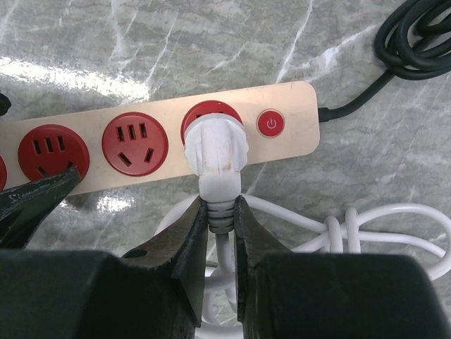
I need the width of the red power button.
Probably around 1.6 cm.
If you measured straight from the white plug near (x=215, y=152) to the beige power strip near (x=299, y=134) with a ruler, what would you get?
Close to 6.7 cm.
